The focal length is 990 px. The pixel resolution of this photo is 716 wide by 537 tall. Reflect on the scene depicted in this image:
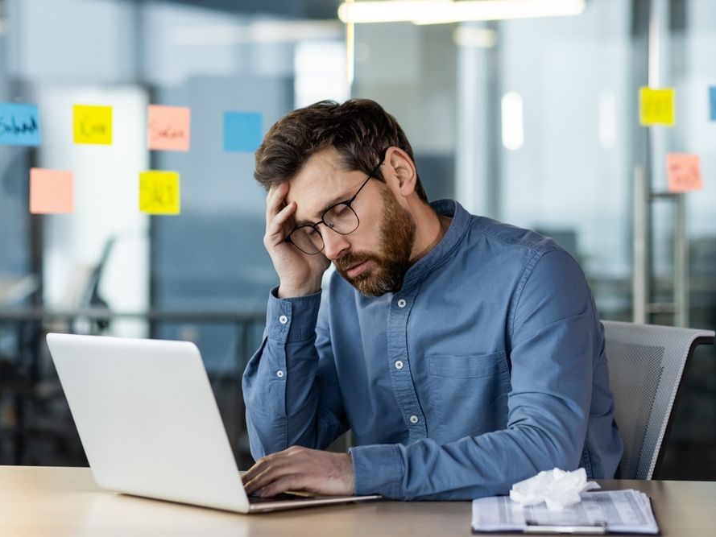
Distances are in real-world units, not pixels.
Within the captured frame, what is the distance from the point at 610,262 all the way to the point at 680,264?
24 centimetres

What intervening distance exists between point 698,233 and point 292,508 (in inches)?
102

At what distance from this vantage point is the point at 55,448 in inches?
142

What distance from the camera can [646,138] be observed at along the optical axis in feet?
11.2

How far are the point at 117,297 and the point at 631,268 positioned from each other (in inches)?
71.7

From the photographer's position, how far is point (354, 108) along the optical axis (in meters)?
1.71

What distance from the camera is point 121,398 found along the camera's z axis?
1.26 m

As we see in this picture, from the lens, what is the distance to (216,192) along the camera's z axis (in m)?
3.46

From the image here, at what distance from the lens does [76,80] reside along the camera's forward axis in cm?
347

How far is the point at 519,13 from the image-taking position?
3391 mm

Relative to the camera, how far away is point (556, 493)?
1.19 meters

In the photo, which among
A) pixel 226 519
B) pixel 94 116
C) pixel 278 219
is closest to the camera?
pixel 226 519

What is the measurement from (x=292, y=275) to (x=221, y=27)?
1.98 m

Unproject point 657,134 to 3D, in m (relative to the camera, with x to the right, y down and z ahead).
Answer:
(1.04, -0.47, 3.41)

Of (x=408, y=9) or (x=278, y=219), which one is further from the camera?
(x=408, y=9)

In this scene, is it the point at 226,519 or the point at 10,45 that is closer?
the point at 226,519

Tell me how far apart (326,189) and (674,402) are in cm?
67

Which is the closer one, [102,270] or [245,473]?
[245,473]

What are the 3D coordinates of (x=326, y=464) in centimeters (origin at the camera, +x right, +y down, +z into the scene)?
(-4, 25, 128)

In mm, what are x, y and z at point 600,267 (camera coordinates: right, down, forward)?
(853, -3, 3458)

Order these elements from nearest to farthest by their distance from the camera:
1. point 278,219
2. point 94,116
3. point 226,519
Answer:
point 226,519 < point 278,219 < point 94,116

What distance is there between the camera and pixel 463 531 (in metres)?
1.13

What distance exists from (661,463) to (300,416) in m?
0.61
